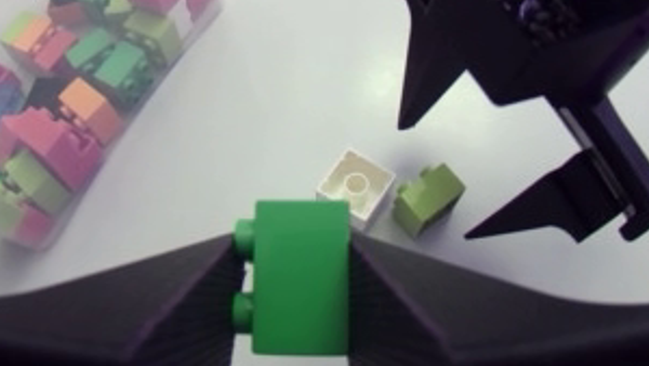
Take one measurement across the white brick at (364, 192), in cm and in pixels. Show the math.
Actual span: about 3.5 cm
Edge pixels: (332, 168), (384, 207)
Apparent span = sqrt((384 - 332)^2 + (207 - 168)^2) = 65 px
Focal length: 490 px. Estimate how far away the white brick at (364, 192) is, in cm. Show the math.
Distance = focal length * actual span / apparent span = 490 * 3.5 / 65 = 26.4 cm
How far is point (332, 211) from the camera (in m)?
0.098
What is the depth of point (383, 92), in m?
0.314
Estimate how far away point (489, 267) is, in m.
0.248
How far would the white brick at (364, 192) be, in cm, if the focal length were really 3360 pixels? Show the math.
Distance = focal length * actual span / apparent span = 3360 * 3.5 / 65 = 180.9 cm
